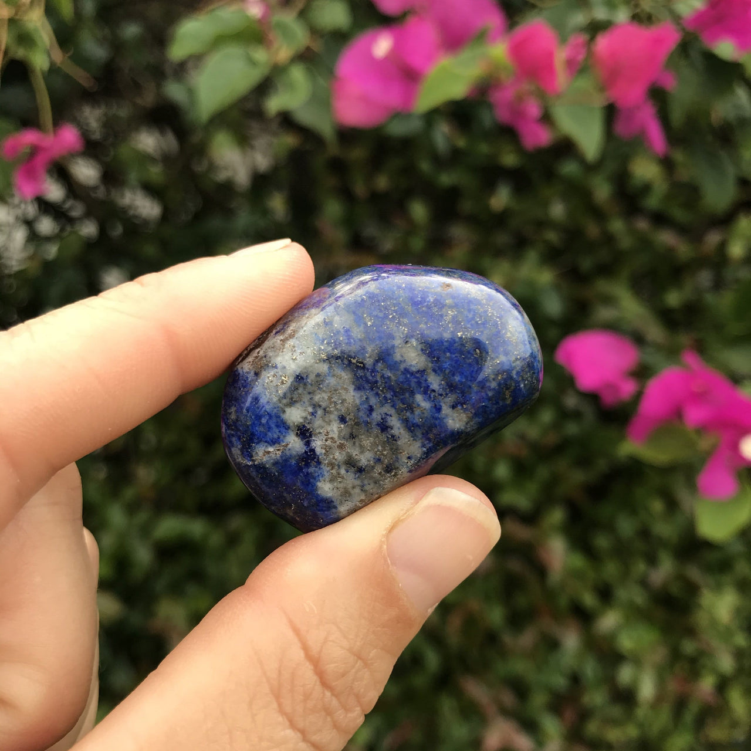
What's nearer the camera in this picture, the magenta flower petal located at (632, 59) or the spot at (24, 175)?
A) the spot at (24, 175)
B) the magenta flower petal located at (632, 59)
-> B
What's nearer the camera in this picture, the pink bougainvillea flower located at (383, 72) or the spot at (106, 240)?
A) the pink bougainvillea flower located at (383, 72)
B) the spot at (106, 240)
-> A
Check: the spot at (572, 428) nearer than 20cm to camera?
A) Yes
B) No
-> B
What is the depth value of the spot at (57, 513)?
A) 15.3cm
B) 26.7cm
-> B
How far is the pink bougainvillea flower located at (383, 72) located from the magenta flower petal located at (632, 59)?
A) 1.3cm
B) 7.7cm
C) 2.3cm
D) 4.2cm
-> B
